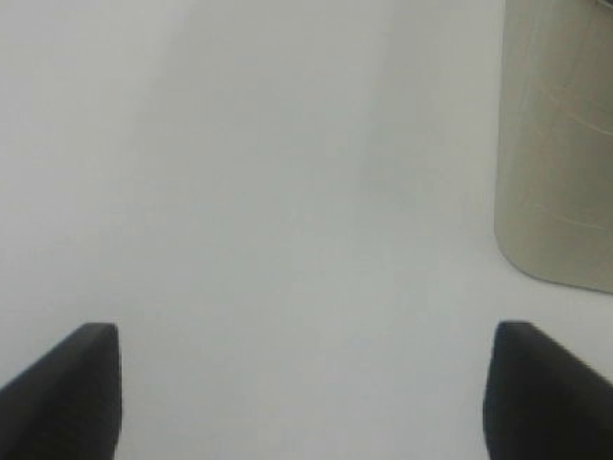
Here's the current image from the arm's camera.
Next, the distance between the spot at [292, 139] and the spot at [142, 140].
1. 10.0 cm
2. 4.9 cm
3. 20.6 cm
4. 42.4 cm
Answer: 1
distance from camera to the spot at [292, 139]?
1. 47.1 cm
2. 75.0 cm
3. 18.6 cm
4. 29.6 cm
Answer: 1
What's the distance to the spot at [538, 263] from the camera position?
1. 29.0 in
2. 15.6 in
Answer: 2
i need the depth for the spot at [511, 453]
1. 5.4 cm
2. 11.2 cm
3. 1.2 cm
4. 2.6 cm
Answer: 2
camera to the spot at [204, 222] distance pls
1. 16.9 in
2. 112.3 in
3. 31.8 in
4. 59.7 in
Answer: 1
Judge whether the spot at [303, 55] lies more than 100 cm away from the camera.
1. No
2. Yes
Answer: 1
